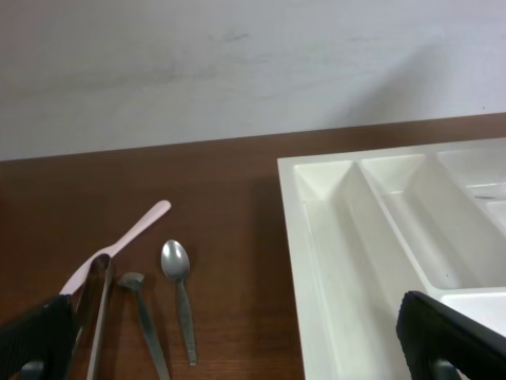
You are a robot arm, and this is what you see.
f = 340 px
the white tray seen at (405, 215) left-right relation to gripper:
right
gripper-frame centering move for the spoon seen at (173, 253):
left by 64 millimetres and down by 128 millimetres
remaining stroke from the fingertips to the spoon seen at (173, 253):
200 millimetres
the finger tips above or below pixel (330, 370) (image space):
above
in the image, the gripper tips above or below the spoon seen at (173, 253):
below
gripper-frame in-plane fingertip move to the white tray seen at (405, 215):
right by 185 millimetres and down by 121 millimetres
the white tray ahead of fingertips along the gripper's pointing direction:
260 millimetres
